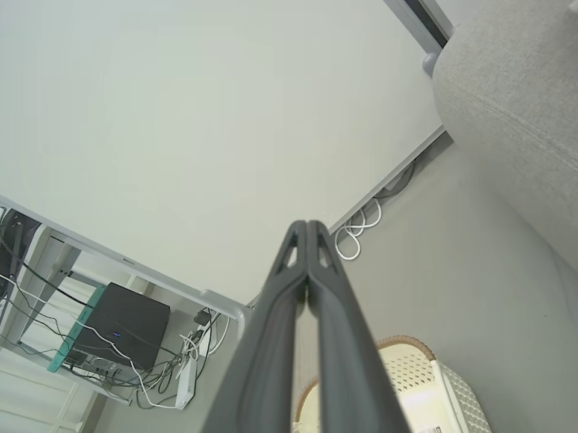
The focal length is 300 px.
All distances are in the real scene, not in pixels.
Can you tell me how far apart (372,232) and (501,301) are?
0.41 m

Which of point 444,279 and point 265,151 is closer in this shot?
point 444,279

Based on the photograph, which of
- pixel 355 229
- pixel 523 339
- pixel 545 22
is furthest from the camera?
pixel 355 229

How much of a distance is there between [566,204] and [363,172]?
60.4cm

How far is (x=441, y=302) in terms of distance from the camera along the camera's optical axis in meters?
0.56

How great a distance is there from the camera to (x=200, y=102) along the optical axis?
678mm

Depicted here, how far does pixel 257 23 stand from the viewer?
1.940ft

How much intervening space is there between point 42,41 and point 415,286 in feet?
3.05

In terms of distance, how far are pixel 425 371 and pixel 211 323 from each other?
3.835 feet

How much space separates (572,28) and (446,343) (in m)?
0.50

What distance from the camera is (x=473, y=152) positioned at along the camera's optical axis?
1.156ft

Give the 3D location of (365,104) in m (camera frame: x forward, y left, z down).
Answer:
(0.690, -0.182, -0.269)

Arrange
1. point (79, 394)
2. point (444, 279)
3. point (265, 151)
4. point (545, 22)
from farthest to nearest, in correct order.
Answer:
point (79, 394)
point (265, 151)
point (444, 279)
point (545, 22)

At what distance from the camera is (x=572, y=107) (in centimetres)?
18.6

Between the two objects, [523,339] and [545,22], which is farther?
[523,339]

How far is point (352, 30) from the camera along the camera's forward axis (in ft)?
1.97

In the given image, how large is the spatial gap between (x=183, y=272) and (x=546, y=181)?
0.97 m

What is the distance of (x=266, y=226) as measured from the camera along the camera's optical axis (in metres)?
0.89

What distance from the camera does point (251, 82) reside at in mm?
658

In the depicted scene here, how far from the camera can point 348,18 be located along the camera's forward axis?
589mm

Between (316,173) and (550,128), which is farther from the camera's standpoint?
(316,173)

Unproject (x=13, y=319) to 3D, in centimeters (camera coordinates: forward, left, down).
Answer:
(120.8, 111.1, 41.7)

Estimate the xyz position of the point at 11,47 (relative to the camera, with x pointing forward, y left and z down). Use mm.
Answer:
(598, 566, -344)
